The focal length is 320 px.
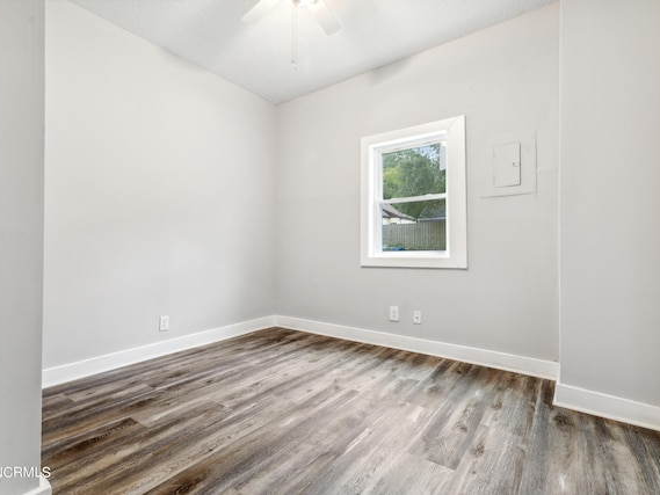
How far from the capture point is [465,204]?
2797 millimetres

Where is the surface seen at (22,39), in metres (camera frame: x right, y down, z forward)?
(-0.95, -0.64, 0.97)

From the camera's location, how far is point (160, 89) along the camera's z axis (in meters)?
2.83

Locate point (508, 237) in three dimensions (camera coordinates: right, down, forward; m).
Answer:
(1.40, -0.08, 2.61)

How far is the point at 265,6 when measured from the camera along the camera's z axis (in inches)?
82.3

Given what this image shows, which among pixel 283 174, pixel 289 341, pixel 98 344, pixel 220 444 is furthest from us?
pixel 283 174

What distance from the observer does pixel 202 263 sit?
3154mm

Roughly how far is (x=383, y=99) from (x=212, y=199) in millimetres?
1991

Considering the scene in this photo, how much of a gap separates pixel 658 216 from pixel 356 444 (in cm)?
200

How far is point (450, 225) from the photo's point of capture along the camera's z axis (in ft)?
9.42

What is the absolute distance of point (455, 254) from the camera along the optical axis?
9.30ft

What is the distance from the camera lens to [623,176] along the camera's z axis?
191cm

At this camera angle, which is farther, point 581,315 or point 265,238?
point 265,238

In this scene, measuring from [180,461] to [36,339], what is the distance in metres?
0.79

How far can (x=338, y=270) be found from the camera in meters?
3.52

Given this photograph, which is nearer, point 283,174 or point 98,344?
point 98,344

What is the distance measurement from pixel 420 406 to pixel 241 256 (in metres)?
2.38

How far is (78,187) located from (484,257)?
3.17 metres

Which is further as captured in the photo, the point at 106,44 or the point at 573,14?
the point at 106,44

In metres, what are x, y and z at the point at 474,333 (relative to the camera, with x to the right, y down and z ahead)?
(1.20, 0.71, 2.74)

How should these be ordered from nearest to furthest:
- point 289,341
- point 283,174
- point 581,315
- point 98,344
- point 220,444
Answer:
point 220,444
point 581,315
point 98,344
point 289,341
point 283,174

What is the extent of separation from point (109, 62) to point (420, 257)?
10.00 feet

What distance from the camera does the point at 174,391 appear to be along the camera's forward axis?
2.08 metres
